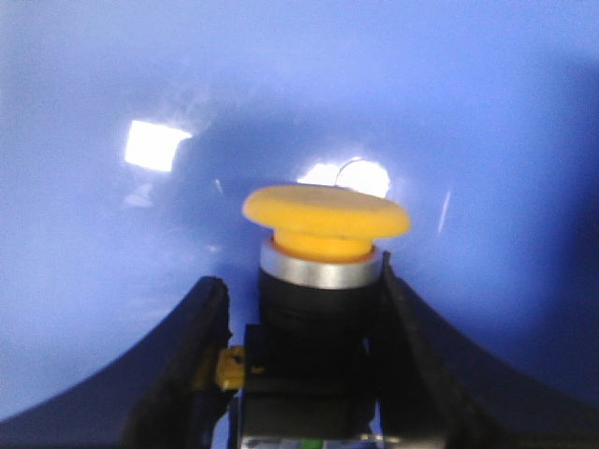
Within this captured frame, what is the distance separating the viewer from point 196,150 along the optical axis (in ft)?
0.40

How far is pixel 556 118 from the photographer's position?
0.13m

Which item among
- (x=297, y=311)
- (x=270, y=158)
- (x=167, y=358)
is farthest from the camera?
(x=270, y=158)

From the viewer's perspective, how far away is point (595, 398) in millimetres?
141

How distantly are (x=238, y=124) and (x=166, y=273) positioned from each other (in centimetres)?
4.4

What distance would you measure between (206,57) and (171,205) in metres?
0.04

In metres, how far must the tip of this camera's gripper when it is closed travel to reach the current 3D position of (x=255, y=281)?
0.02

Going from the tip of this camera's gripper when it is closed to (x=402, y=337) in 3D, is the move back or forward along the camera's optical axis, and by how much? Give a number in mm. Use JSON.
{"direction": "back", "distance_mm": 29}

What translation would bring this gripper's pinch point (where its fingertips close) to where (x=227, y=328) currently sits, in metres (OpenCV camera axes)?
(-0.018, -0.002, 0.000)

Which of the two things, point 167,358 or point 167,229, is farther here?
point 167,229

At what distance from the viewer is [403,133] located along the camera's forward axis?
0.12m

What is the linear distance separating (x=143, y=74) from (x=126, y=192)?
0.03 m

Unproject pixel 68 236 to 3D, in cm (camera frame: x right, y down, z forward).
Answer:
(-6.0, 0.8, 12.1)

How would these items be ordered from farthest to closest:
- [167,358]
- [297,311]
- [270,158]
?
1. [270,158]
2. [297,311]
3. [167,358]

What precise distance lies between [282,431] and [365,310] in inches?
1.23

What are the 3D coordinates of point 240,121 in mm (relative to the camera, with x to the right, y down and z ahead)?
(-16, -22, 121)

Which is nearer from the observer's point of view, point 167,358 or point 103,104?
point 167,358

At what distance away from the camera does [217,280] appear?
0.12 meters

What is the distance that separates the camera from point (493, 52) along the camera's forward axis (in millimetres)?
127

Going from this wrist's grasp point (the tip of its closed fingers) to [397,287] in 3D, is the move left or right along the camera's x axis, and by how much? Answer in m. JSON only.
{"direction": "right", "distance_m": 0.023}

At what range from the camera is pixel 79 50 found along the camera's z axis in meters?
0.12

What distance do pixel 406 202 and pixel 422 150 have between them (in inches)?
0.59

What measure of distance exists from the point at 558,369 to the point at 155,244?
12.3 centimetres

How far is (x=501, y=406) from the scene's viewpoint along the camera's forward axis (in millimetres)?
61

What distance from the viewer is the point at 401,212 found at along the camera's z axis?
0.11 m

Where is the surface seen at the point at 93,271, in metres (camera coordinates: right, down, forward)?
(-0.054, 0.017, 0.122)
